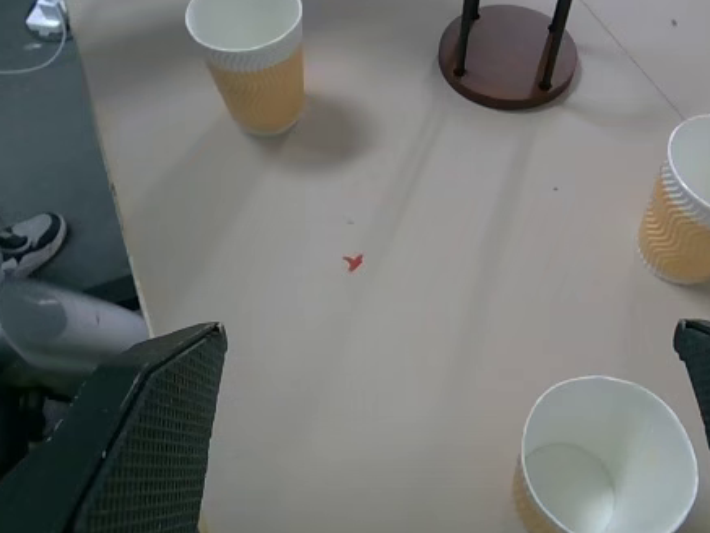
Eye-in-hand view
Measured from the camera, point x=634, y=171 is 42.9 cm away.
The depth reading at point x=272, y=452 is 34.4 cm.
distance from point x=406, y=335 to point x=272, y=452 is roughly 10.0 cm
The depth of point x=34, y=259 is 142.6 cm.
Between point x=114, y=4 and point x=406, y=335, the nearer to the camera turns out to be point x=406, y=335.
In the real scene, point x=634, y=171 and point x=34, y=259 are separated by 133.0 cm, point to point.
